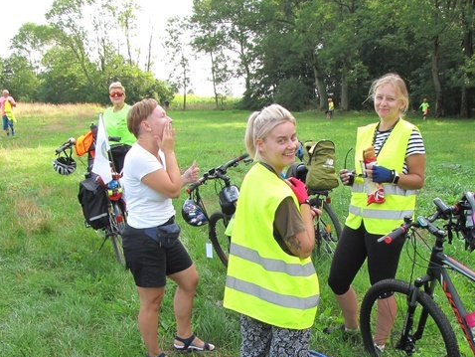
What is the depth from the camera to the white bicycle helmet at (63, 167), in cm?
631.1
